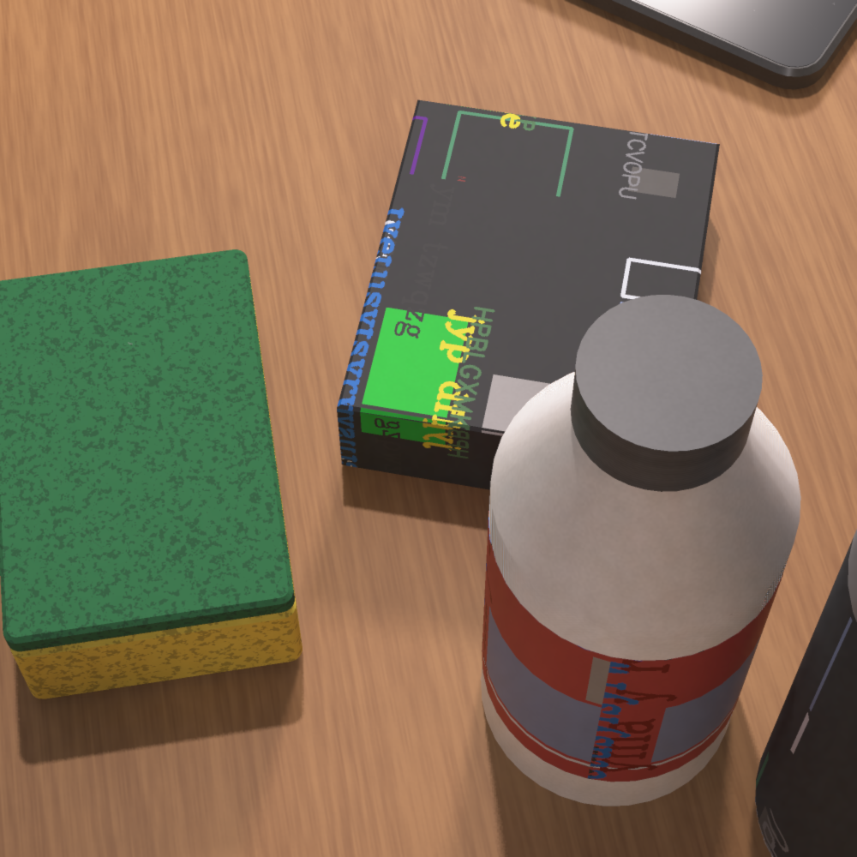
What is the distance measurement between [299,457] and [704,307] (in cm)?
15.6

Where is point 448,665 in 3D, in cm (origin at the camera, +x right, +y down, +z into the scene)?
(0.4, 5.3, 40.4)

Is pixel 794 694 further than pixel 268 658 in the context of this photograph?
No

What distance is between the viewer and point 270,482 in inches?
15.42

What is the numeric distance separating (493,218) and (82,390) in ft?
0.347

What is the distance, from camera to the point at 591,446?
11.65 inches

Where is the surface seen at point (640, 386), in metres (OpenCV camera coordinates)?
(0.034, -0.007, 0.291)

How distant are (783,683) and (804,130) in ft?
0.524

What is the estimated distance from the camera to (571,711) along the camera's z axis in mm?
349

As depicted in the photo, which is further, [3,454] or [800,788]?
[3,454]

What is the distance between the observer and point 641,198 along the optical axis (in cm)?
43.8

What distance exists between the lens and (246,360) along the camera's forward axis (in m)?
0.408

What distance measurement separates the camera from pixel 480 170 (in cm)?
44.3

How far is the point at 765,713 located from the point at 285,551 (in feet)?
0.364

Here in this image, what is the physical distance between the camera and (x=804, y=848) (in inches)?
14.08

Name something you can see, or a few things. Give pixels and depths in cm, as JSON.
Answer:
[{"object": "box", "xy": [507, 275], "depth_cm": 42.6}, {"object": "bottle", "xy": [633, 554], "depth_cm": 30.5}]

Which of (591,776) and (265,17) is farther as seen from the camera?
(265,17)

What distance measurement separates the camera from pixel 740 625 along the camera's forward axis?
1.057 ft
